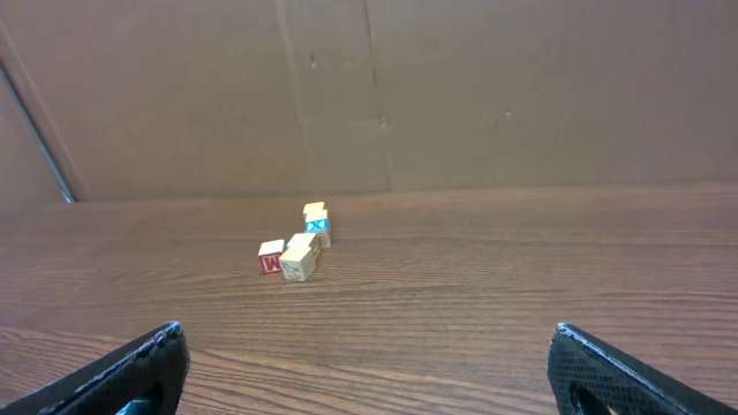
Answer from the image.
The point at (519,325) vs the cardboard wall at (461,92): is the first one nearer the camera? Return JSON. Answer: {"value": true}
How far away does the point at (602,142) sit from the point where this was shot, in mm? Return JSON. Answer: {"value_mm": 522}
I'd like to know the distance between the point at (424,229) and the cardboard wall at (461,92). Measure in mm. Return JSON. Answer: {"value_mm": 211}
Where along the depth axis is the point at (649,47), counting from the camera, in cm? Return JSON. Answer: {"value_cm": 45.9}
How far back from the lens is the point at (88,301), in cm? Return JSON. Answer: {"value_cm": 48.4}
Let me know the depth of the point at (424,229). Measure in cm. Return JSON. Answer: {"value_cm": 51.2}
